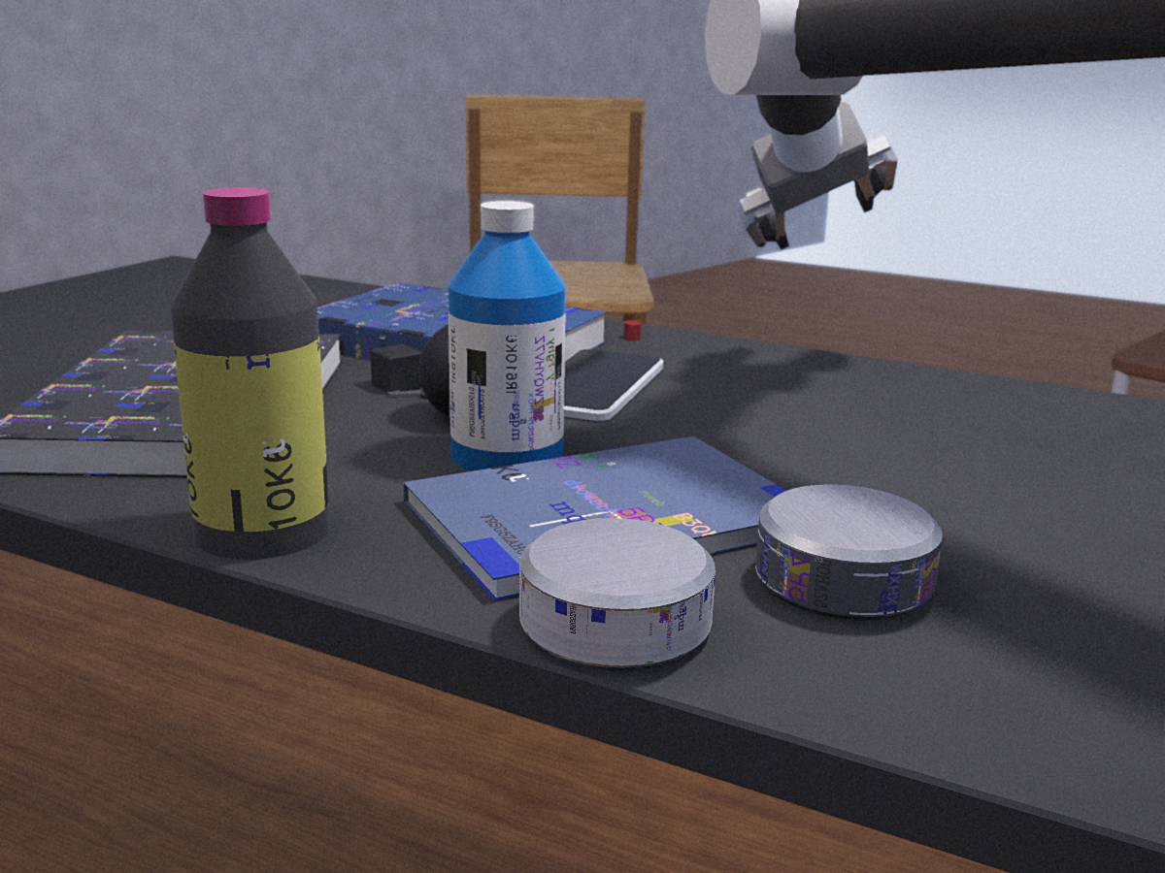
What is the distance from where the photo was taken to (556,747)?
172.7cm

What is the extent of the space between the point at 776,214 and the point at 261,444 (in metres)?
0.435

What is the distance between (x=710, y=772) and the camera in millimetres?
459

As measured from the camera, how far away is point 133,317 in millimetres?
1009

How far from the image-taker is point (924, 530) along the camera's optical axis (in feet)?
1.754

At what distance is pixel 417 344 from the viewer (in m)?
0.876

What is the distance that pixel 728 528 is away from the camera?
1.928 ft

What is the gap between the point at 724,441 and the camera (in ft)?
2.440

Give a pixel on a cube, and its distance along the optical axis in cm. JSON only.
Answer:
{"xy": [395, 368], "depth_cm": 81.5}

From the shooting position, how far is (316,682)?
1880 millimetres

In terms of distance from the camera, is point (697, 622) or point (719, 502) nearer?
point (697, 622)

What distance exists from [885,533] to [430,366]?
1.078ft

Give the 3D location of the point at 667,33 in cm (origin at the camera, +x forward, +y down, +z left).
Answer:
(456.7, -159.1, -33.5)

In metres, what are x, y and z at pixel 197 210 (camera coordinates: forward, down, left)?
(3.335, -0.653, 1.109)

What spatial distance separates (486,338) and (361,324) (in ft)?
0.902

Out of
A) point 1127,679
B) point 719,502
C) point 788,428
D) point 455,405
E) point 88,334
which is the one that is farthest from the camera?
point 88,334

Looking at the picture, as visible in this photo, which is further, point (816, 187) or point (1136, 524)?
point (816, 187)

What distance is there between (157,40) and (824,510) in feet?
10.090
